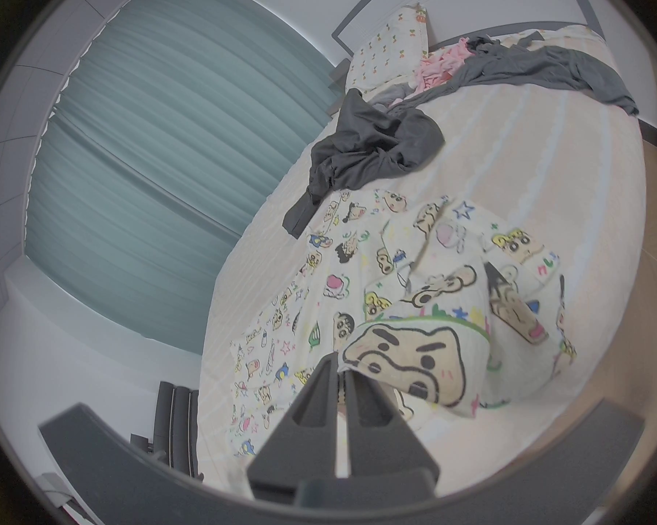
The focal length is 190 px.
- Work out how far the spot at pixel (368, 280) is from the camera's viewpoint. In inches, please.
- Estimated at 10 inches.
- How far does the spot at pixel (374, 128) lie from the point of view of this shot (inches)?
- Somewhere near 12 inches.
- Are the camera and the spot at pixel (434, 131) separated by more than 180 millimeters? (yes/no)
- Yes.
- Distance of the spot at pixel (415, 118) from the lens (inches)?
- About 11 inches.
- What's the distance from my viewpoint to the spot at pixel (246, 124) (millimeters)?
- 1174 millimeters or so.
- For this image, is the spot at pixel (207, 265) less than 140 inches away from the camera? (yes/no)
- Yes.
